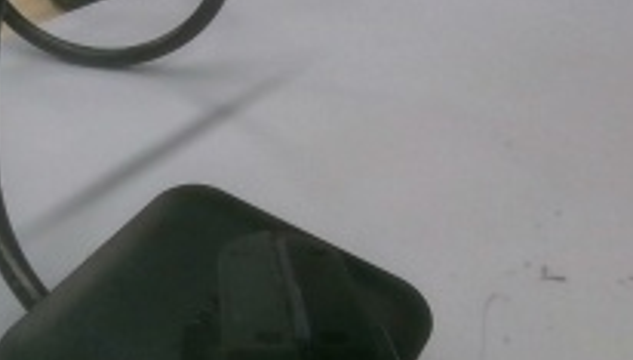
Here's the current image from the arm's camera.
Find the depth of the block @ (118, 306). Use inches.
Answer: 4.4 inches
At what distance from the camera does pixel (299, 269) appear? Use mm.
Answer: 97 millimeters
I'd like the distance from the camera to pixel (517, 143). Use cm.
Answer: 25.9 centimeters
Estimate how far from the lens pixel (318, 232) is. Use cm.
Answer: 21.1 centimeters
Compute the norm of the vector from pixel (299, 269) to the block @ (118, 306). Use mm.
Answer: 36 millimeters
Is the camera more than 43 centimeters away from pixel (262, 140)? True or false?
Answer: false
